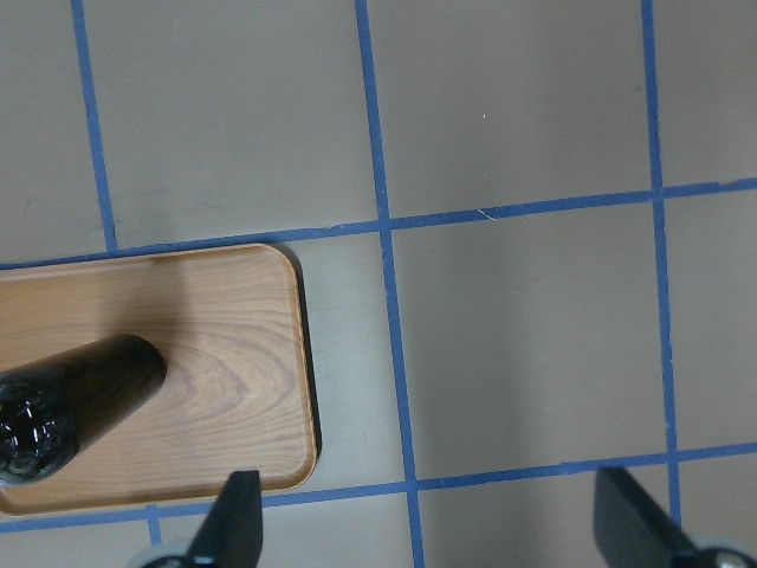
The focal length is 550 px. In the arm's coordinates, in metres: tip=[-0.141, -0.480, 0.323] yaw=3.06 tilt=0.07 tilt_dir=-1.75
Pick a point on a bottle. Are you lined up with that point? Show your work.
Bottle: pixel (62, 401)
Where the gripper would land: (396, 333)
Offset right in the image ≈ -0.216 m
Offset up in the image ≈ -0.021 m
Image right, in the arm's axes = (cos(yaw), sin(yaw)) = (cos(3.06), sin(3.06)) = (-0.997, 0.082)
Image up, in the arm's axes = (-sin(yaw), cos(yaw)) = (-0.082, -0.997)
Move = offset right * image right + offset up * image up = -0.216 * (-0.997, 0.082) + (-0.021) * (-0.082, -0.997) = (0.217, 0.003) m
Goal = tip + move = (-0.141, -0.480) + (0.217, 0.003) = (0.076, -0.477) m
Length of the move = sqrt(0.217^2 + 0.003^2) = 0.217 m
Lined up (within 0.02 m)? 0.217 >= 0.02, so no
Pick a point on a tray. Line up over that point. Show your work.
Tray: pixel (219, 308)
Where the gripper would land: (396, 333)
Offset right in the image ≈ -0.158 m
Offset up in the image ≈ 0.025 m
Image right, in the arm's axes = (cos(yaw), sin(yaw)) = (cos(3.06), sin(3.06)) = (-0.997, 0.082)
Image up, in the arm's axes = (-sin(yaw), cos(yaw)) = (-0.082, -0.997)
Move = offset right * image right + offset up * image up = -0.158 * (-0.997, 0.082) + 0.025 * (-0.082, -0.997) = (0.155, -0.038) m
Goal = tip + move = (-0.141, -0.480) + (0.155, -0.038) = (0.014, -0.518) m
Length of the move = sqrt(0.155^2 + (-0.038)^2) = 0.160 m
Lined up to begin with (within 0.02 m)? 0.160 >= 0.02, so no
